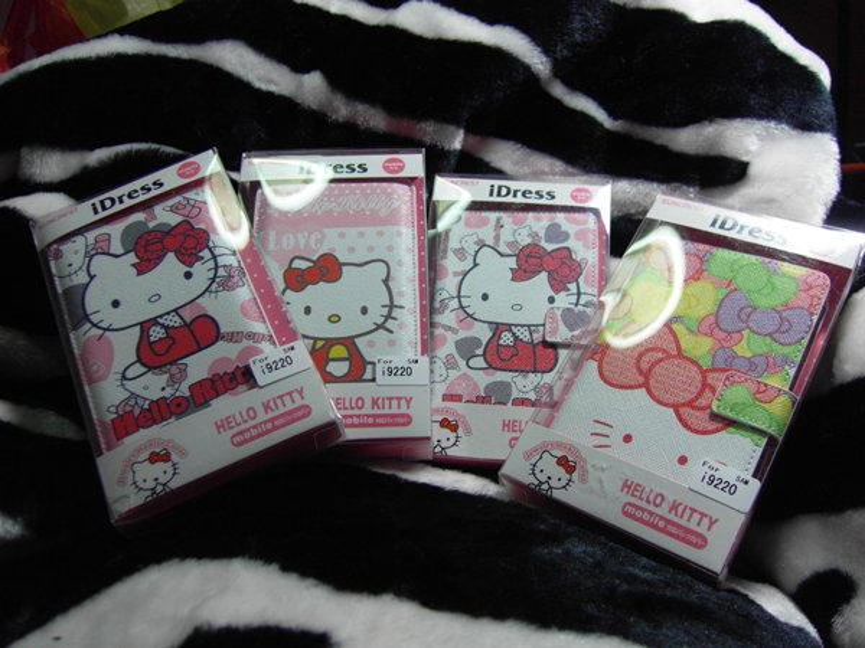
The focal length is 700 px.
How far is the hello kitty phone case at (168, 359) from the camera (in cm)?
35.6
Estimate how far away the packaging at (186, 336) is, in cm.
35.6
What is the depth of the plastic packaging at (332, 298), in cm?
37.6
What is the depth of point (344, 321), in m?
0.362
